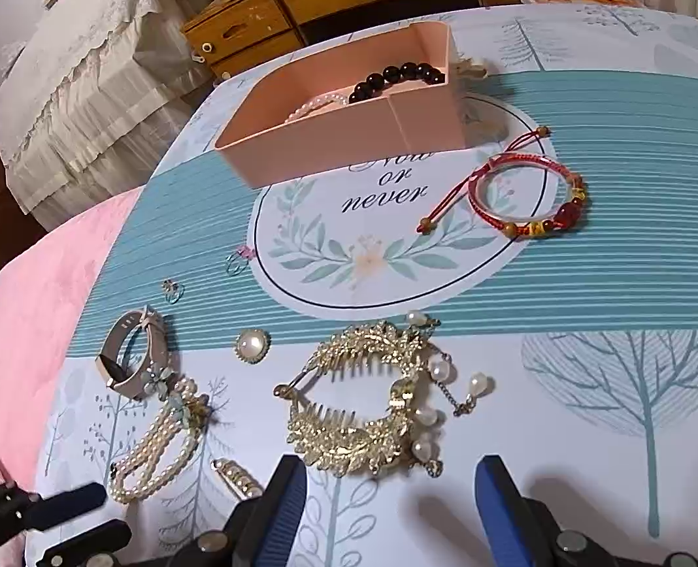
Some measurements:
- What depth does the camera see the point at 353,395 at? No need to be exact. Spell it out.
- Eighteen centimetres.
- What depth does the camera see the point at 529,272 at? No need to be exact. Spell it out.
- Seventeen centimetres.
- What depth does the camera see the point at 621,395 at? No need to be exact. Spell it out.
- Thirteen centimetres.
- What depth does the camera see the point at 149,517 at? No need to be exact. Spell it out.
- Nineteen centimetres.
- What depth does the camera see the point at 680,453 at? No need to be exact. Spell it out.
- Ten centimetres.
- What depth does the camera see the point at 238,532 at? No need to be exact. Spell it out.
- Eight centimetres.
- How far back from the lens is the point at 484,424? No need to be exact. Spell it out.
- Fourteen centimetres.
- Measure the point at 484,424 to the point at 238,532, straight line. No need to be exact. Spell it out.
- Ten centimetres.
